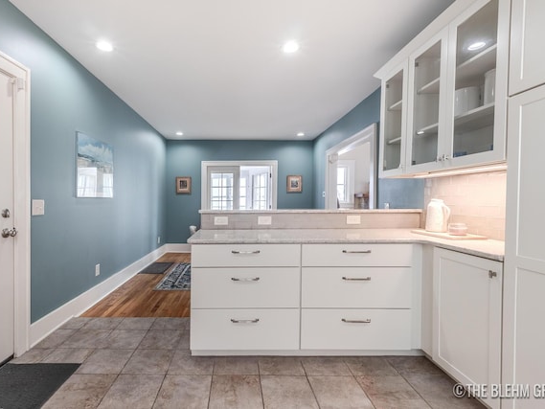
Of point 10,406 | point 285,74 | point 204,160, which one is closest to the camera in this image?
point 10,406

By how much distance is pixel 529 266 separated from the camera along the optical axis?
119 centimetres

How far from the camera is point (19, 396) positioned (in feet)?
5.33

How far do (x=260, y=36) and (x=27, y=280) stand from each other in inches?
98.7

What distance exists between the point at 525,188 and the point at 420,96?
109 centimetres

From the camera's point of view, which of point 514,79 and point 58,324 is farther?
point 58,324

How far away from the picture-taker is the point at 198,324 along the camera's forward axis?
6.35 feet

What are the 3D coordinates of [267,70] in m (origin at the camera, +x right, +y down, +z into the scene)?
(-0.05, -1.33, 2.84)

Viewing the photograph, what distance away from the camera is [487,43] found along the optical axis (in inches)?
59.2

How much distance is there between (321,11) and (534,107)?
4.64 ft

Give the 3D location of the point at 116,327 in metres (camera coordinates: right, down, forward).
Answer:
(-1.35, 1.06, 2.50)

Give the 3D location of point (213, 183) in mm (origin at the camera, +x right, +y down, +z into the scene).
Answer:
(-1284, -457, 6222)

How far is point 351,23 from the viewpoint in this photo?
6.78ft

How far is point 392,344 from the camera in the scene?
1.95 m

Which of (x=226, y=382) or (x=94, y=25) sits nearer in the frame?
(x=226, y=382)

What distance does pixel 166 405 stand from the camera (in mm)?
1546

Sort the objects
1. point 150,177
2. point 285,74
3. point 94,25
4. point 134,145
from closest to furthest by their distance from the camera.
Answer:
point 94,25, point 285,74, point 134,145, point 150,177

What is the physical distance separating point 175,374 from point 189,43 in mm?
2452

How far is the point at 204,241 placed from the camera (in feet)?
6.16

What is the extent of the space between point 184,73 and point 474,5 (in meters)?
2.45

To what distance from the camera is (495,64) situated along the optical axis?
1.46m

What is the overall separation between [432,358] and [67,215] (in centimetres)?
312
